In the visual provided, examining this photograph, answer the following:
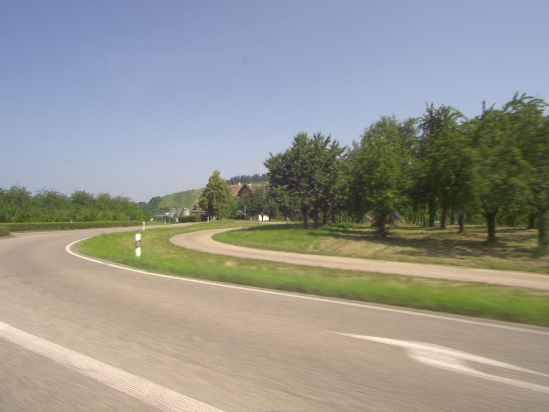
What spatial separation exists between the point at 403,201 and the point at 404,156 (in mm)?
7157

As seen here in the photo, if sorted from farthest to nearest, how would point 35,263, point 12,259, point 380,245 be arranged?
point 380,245, point 12,259, point 35,263

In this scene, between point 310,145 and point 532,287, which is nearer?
point 532,287

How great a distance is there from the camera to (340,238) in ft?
73.6

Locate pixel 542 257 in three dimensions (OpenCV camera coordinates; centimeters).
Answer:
(1104, 204, 1382)

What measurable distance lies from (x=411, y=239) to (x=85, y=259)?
22044mm

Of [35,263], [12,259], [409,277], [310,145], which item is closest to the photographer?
[409,277]

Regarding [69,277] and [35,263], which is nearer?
[69,277]

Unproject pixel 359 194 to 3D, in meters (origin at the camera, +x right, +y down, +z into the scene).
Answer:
(5.63, -0.75, 22.23)

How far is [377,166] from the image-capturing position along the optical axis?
22477mm

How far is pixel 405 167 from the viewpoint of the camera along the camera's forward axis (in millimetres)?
22614

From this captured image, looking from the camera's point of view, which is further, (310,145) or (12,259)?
(310,145)

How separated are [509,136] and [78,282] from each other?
1817 centimetres

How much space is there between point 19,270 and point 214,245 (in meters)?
11.3

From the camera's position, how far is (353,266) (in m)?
12.1

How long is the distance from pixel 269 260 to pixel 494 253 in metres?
12.1

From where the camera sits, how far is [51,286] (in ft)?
23.8

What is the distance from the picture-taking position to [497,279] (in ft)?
32.4

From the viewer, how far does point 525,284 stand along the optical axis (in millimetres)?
9222

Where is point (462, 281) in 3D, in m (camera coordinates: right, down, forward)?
(5.12, 1.98, 9.15)

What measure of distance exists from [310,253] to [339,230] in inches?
658

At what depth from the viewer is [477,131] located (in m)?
19.1

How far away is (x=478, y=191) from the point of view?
13.4 meters
